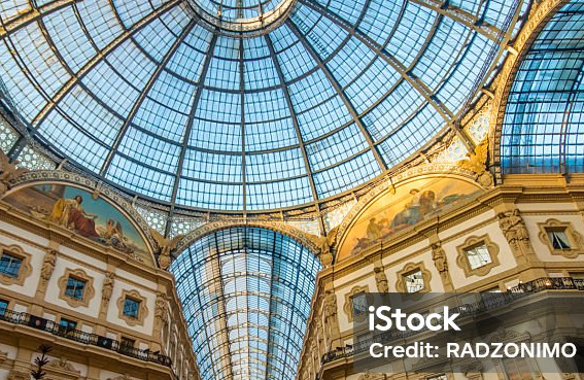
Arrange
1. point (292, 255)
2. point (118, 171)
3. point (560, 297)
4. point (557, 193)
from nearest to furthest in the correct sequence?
point (560, 297) < point (557, 193) < point (118, 171) < point (292, 255)

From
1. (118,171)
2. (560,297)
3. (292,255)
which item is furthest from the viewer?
(292,255)

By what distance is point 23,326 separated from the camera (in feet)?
80.3

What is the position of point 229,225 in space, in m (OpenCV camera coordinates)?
(-5.74, 3.20, 41.78)

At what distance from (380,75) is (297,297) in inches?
1039

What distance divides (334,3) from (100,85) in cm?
2030

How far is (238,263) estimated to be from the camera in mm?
50921

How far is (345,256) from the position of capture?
3714cm

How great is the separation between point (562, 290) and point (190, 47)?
1300 inches

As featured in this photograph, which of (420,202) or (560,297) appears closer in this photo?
(560,297)

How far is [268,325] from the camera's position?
6490 cm

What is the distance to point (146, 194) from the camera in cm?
3984

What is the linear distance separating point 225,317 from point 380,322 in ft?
116

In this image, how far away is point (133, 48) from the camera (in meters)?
38.5

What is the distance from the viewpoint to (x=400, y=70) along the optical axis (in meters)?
38.7

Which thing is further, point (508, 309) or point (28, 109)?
point (28, 109)

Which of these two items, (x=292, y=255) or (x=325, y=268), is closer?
(x=325, y=268)

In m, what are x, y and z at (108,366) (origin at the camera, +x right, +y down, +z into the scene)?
(-11.32, 10.85, 27.60)

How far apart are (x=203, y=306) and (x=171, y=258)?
1996cm

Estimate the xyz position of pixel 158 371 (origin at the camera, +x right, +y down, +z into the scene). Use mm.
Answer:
(-8782, 11839, 29522)

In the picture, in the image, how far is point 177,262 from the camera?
43807mm

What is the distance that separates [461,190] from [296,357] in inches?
1695

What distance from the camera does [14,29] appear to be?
100 feet
